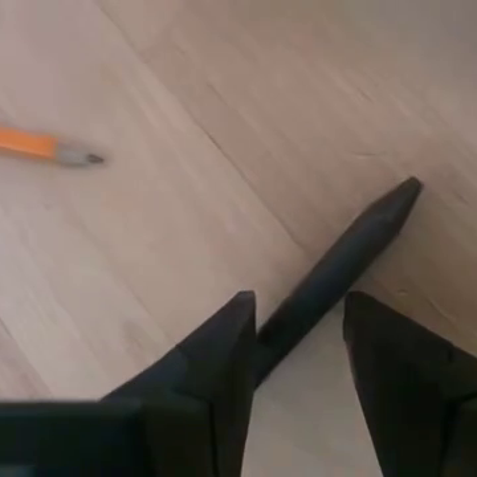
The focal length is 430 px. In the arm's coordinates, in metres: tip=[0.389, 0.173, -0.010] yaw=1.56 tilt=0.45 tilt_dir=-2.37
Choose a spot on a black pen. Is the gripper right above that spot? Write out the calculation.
Black pen: pixel (343, 265)
Where the gripper would land: (311, 311)
Error right in the picture ~ 0.010 m
Error up in the picture ~ 0.013 m
Picture right, in the arm's axes = (cos(yaw), sin(yaw)) = (cos(1.56), sin(1.56)) = (0.011, 1.000)
Picture up, in the arm's axes = (-sin(yaw), cos(yaw)) = (-1.000, 0.011)
Move = error right * picture right + error up * picture up = 0.010 * (0.011, 1.000) + 0.013 * (-1.000, 0.011) = (-0.013, 0.010) m
Goal = tip + move = (0.389, 0.173) + (-0.013, 0.010) = (0.376, 0.183) m
Length of the move = sqrt((-0.013)**2 + 0.010**2) = 0.016 m
Lined up (within 0.02 m)? 0.016 < 0.02, so yes
